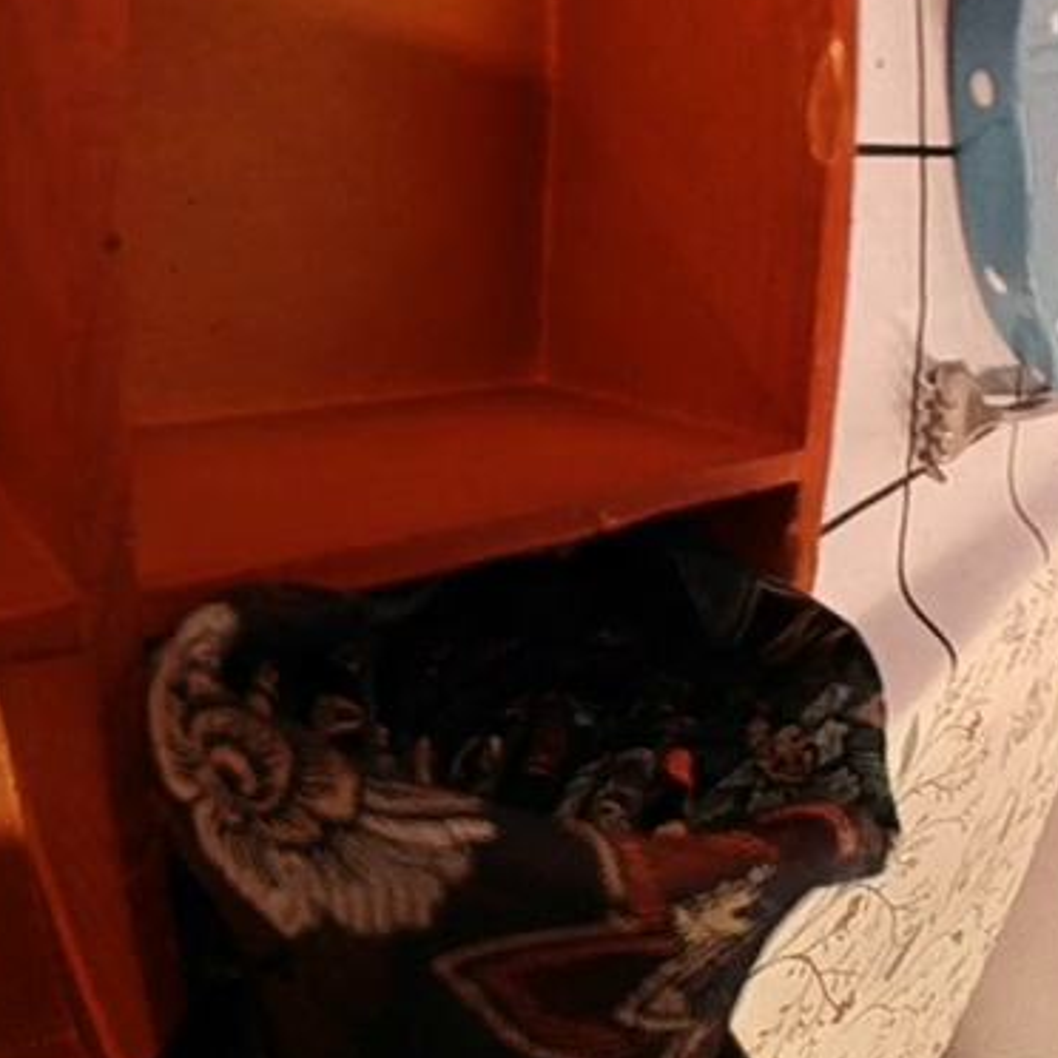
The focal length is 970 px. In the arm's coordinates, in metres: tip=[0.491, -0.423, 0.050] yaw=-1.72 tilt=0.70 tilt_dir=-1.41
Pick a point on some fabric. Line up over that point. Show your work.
Fabric: at (465, 951)
Where the gripper would land: (257, 758)
Offset right in the image ≈ -0.021 m, ignoring height (the point only appears right of the landing spot because of the viewpoint)
Offset up in the image ≈ 0.030 m, ignoring height (the point only appears below the landing spot because of the viewpoint)
Image right, in the arm's axes = (cos(yaw), sin(yaw)) = (cos(-1.72), sin(-1.72)) = (-0.149, -0.989)
Image up, in the arm's axes = (-sin(yaw), cos(yaw)) = (0.989, -0.149)
Move = offset right × image right + offset up × image up = -0.021 × (-0.149, -0.989) + 0.030 × (0.989, -0.149) = (0.033, 0.016) m
Goal = tip + move = (0.491, -0.423) + (0.033, 0.016) = (0.524, -0.407) m
Distance to move = √(0.033² + 0.016²) = 0.037 m
Lined up before moving (within 0.02 m)? 0.037 ≥ 0.02, so no
